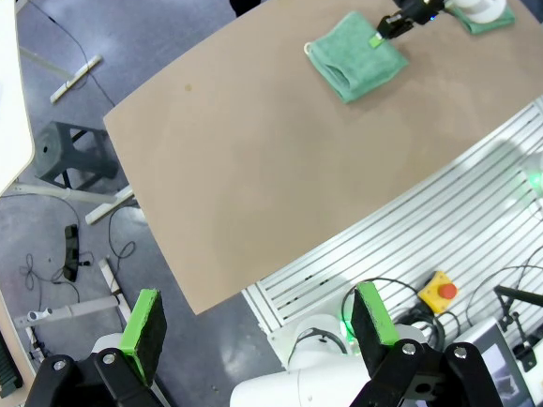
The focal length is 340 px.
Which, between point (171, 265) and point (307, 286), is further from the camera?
point (307, 286)

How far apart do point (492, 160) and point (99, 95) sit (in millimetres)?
2155

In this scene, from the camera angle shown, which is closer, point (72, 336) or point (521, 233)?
point (521, 233)

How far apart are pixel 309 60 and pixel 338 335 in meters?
0.643

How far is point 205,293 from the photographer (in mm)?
753

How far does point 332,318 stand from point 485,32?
0.831 m

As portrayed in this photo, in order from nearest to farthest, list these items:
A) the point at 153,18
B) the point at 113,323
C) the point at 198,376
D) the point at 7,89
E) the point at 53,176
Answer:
1. the point at 7,89
2. the point at 53,176
3. the point at 198,376
4. the point at 113,323
5. the point at 153,18

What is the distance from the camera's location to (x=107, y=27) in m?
2.004

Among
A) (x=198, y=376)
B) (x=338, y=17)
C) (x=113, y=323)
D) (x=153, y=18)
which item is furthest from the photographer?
(x=153, y=18)

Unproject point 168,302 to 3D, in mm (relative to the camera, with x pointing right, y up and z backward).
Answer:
(-557, -538, -1739)

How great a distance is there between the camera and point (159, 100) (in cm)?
82.9

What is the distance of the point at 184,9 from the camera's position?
6.145 feet

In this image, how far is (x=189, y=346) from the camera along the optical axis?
5.567ft

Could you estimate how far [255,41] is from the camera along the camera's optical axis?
790 mm

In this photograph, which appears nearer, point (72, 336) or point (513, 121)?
point (513, 121)

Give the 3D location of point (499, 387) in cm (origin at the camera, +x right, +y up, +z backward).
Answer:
(60.2, -48.1, -65.4)

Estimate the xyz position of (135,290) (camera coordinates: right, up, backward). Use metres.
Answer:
(-0.764, -0.492, -1.778)

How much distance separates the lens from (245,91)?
781 millimetres

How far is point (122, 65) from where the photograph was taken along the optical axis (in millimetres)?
1931

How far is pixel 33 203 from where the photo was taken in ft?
6.526

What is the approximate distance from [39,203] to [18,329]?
94.7 cm

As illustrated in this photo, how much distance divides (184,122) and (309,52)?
1.144ft

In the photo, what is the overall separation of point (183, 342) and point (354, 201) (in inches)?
55.70
